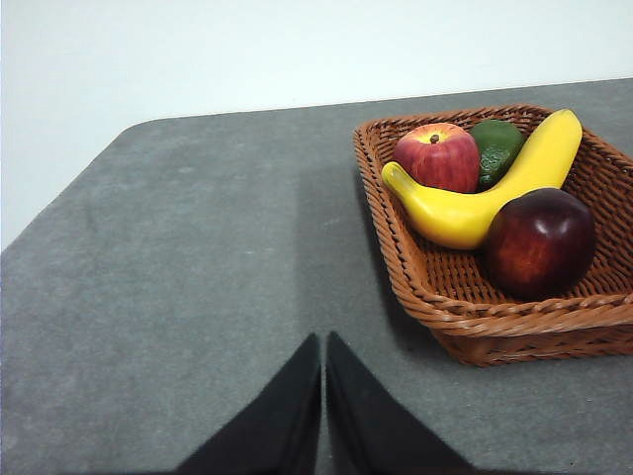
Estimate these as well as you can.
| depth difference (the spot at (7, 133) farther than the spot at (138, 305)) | 0.37 m |
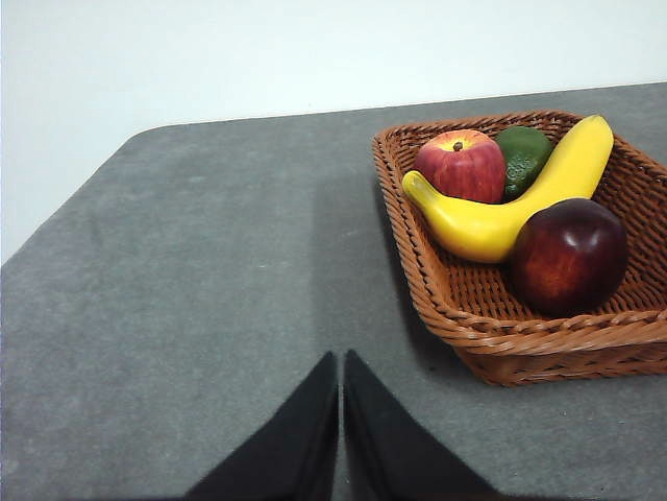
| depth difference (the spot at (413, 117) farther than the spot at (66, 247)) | 0.24 m |
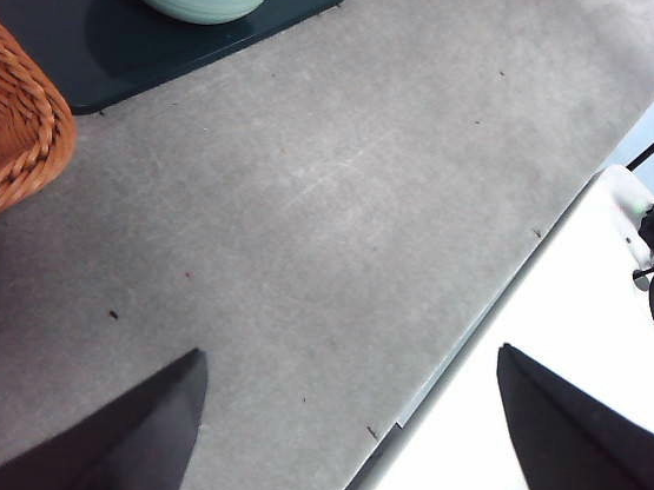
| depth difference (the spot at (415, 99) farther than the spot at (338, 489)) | 0.13 m |
